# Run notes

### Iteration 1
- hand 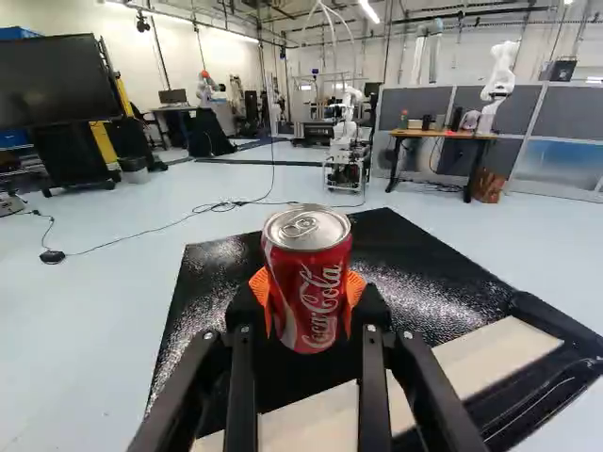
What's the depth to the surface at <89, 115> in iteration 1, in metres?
2.6

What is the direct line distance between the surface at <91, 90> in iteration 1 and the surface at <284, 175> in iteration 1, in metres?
2.5


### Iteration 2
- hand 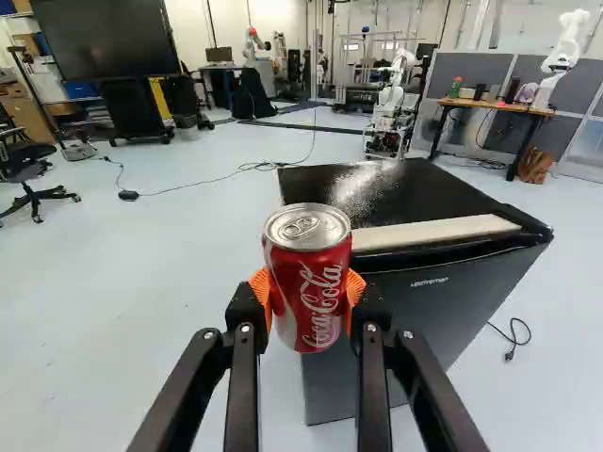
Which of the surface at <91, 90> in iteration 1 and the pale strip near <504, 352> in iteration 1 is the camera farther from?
surface at <91, 90> in iteration 1

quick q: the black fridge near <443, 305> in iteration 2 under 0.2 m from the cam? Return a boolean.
false

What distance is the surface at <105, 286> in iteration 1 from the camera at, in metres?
1.5

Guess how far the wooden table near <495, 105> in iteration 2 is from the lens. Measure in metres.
2.3

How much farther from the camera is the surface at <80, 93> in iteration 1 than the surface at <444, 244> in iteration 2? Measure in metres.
2.1

